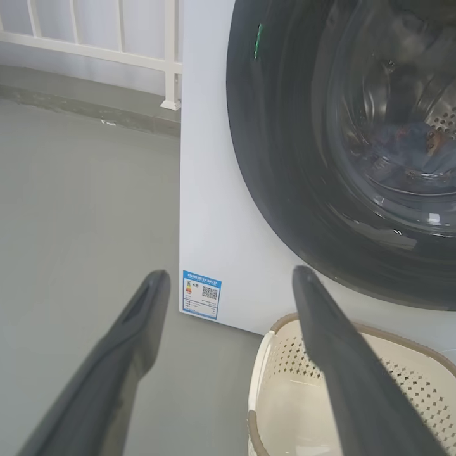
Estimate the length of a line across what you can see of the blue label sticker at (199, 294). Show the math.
True span ≈ 6.1 cm
Edge pixels: (183, 290), (218, 300)
Span in pixels = √((218 − 183)² + (300 − 290)²) = 36 px
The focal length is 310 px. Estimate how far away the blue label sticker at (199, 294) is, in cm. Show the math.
Depth = focal length × true span / span in pixels = 310 × 6.1 / 36 = 52.5 cm
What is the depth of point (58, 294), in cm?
57.3
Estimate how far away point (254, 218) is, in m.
0.40
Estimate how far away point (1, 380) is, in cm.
43.8
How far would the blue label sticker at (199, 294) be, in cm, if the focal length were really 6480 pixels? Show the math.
Depth = focal length × true span / span in pixels = 6480 × 6.1 / 36 = 1098.0 cm
